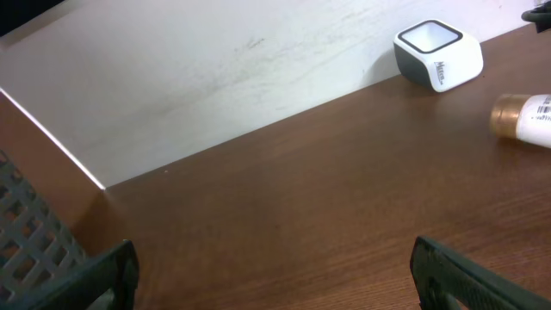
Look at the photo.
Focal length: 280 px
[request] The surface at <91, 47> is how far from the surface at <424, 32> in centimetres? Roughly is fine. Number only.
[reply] 63
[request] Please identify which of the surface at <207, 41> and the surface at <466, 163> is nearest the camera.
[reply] surface at <466, 163>
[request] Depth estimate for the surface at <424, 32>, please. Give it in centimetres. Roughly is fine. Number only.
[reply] 48
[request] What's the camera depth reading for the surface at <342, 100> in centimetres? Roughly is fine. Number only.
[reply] 58
